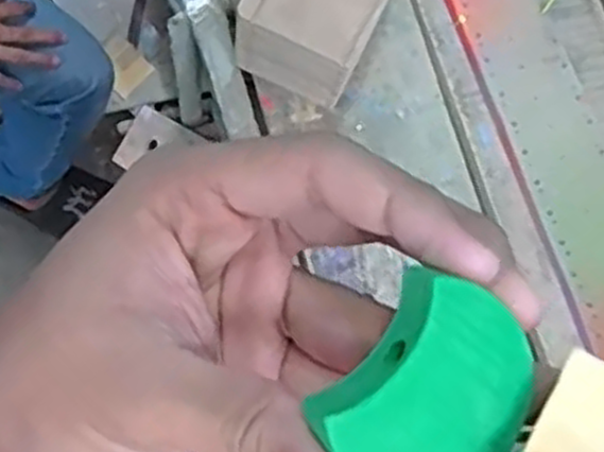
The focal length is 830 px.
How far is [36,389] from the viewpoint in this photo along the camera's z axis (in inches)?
7.40

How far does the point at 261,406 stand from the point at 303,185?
0.154ft

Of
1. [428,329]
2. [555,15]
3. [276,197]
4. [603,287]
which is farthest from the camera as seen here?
[555,15]

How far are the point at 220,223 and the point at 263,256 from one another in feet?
0.060

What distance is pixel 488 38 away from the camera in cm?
81.8

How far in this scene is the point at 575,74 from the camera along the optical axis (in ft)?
2.696

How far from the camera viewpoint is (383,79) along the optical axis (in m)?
0.816

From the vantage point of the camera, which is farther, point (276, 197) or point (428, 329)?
point (276, 197)

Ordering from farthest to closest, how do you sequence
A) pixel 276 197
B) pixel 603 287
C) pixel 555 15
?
pixel 555 15, pixel 603 287, pixel 276 197

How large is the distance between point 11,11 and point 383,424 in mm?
858

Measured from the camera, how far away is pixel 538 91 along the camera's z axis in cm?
80.9

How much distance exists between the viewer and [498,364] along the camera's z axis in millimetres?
160

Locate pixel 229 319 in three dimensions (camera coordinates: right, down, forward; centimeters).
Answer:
(-1.8, 2.4, 21.0)

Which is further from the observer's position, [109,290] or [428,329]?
[109,290]

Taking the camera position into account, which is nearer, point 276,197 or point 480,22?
point 276,197

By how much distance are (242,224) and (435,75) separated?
0.662 m

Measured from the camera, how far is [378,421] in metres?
0.152

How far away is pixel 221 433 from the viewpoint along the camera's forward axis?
171 mm

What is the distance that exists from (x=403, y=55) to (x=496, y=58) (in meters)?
0.089

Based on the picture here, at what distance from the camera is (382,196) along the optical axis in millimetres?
170

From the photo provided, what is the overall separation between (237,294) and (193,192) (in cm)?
3.2

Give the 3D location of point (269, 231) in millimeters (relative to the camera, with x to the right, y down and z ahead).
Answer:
(-8, 1, 206)

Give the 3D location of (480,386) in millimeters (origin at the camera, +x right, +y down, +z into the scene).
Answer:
(33, 30, 159)
